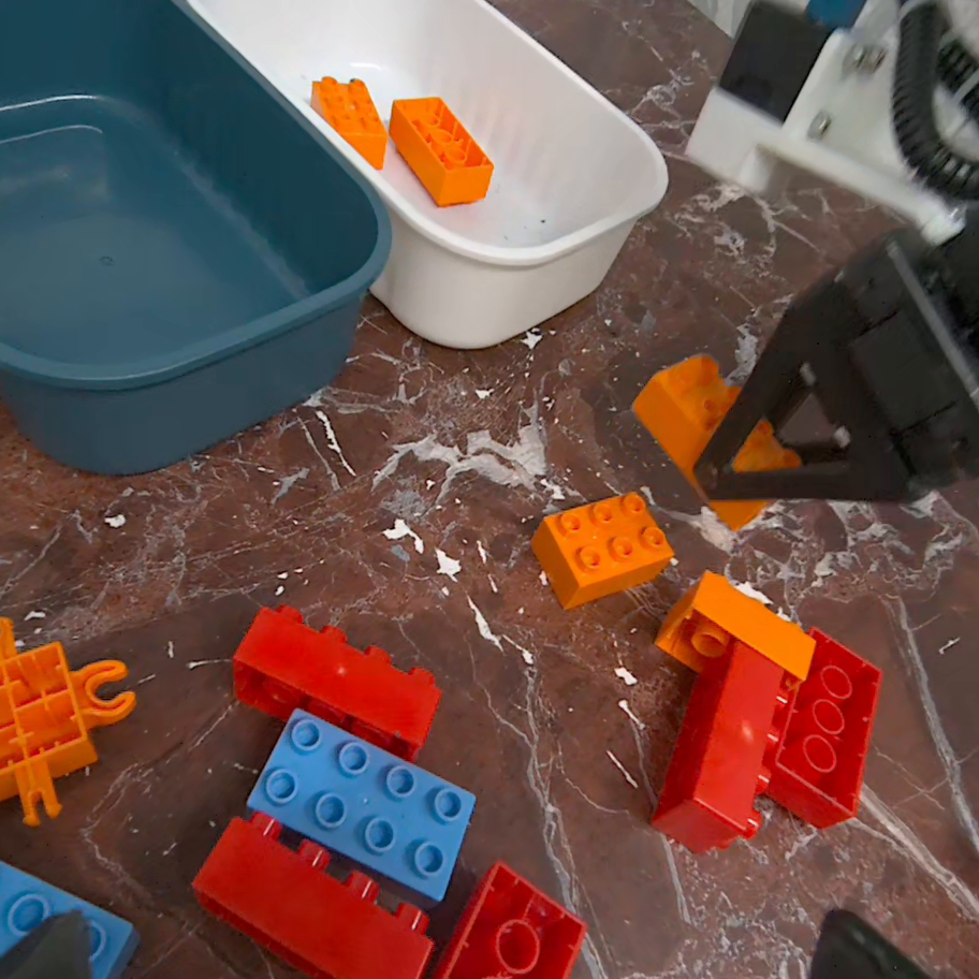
Q: will need to grip the glossy studded orange brick at column 605, row 552, how wide is it
[m]
A: 0.035 m
Q: Give me the range from the camera to the blue brick at column 348, row 793. [m]
A: 0.221 m
Q: Estimate depth: the glossy studded orange brick at column 605, row 552. [m]
A: 0.291 m
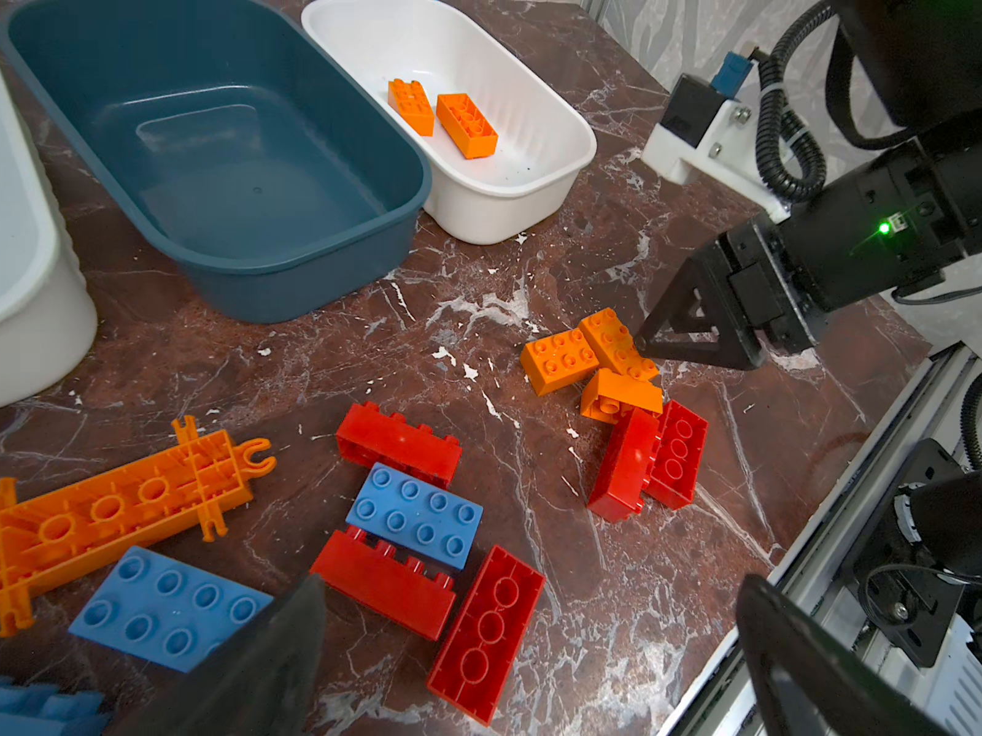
Q: Give me the range from the camera to the glossy studded orange brick at column 557, row 359. [m]
A: 0.293 m
Q: Estimate depth: the blue brick at column 164, row 611. [m]
A: 0.171 m
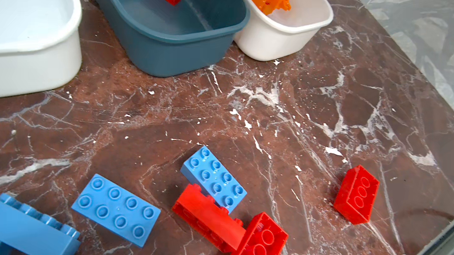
Q: Give me the range from the camera to the blue brick at column 106, row 203. [m]
A: 0.176 m
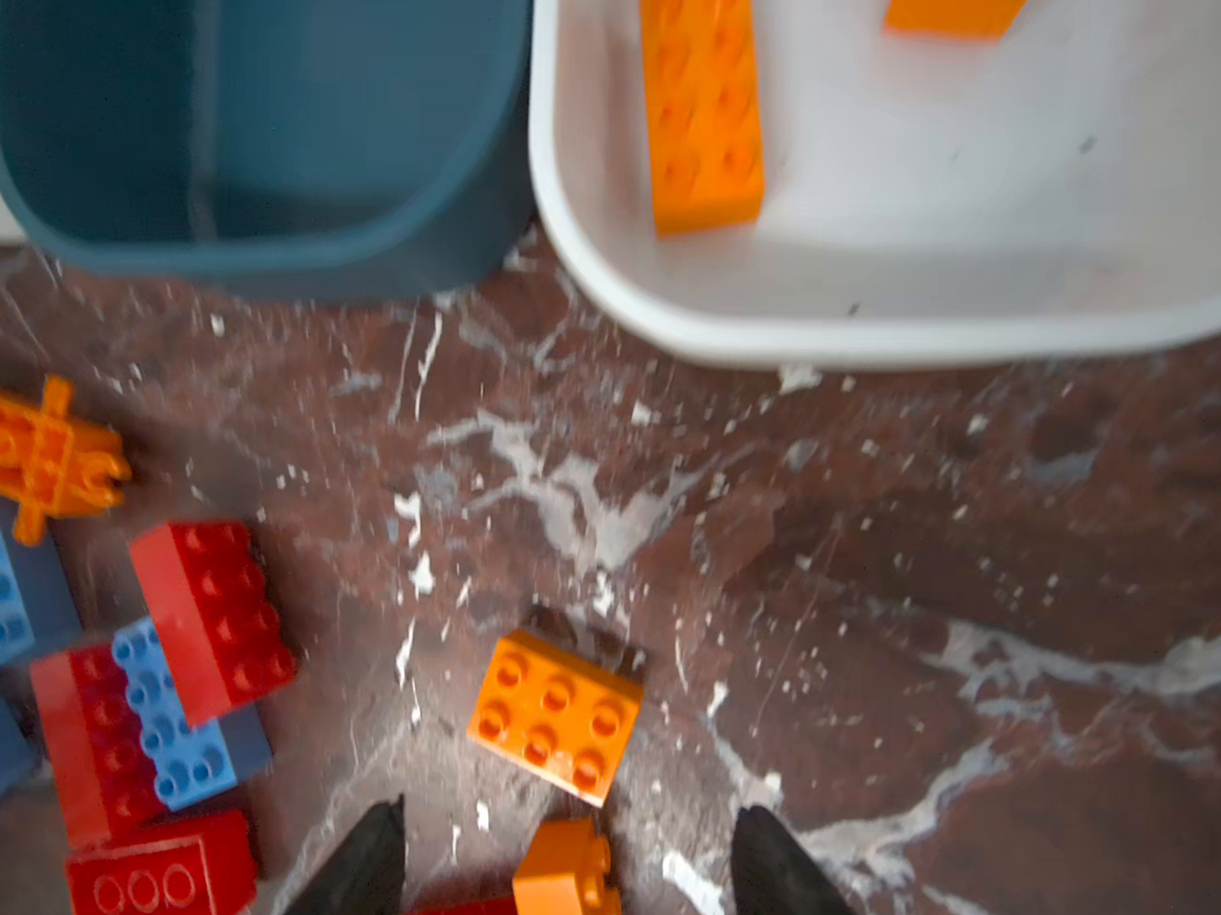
Q: Give me the range from the camera to the glossy studded orange brick at column 707, row 152. [m]
A: 0.161 m
